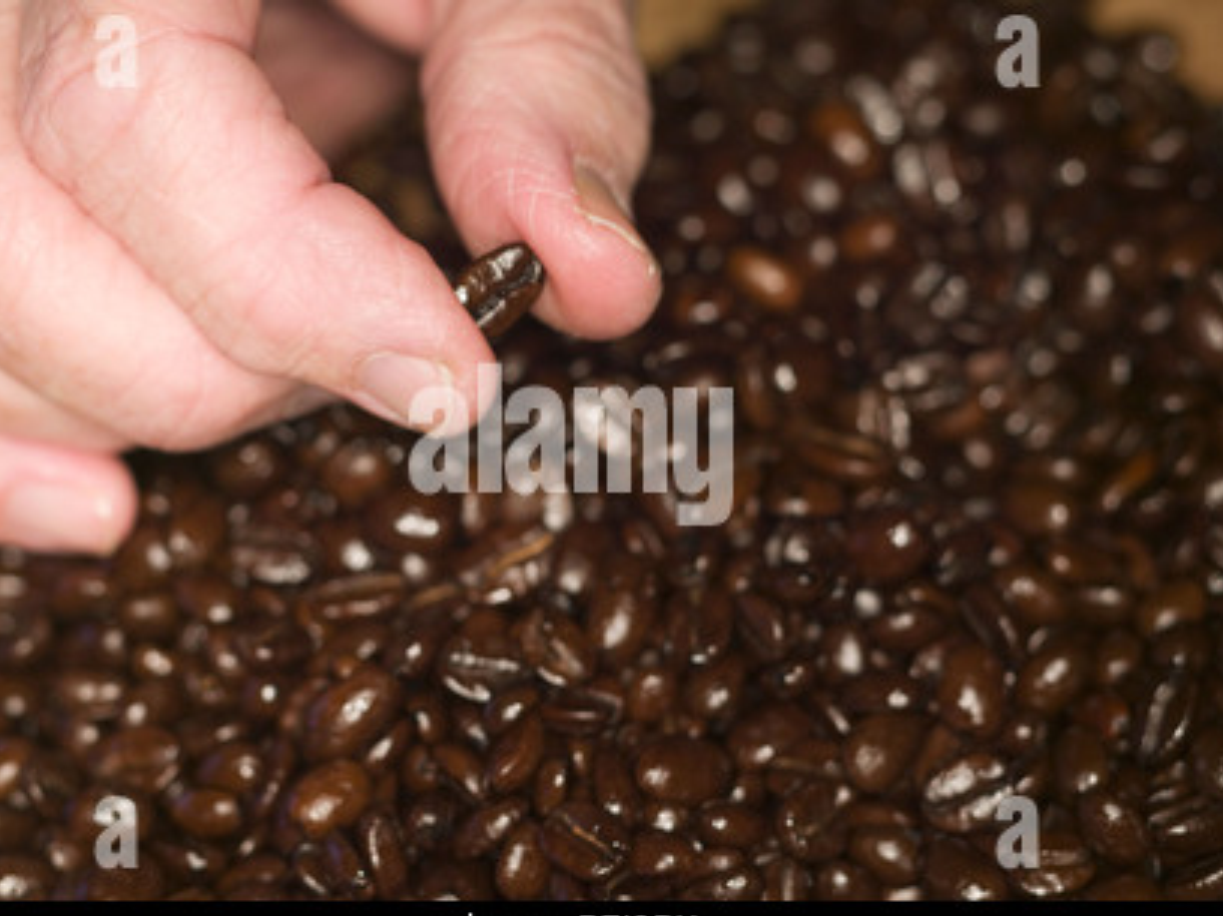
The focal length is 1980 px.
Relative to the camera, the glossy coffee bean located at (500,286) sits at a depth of 20 centimeters.
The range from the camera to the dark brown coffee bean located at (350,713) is 20 centimeters.
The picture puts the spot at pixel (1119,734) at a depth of 21 centimeters.
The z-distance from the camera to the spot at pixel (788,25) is 27 centimeters.
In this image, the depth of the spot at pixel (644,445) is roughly 22 centimeters.
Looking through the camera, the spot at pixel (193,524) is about 22 centimeters away.
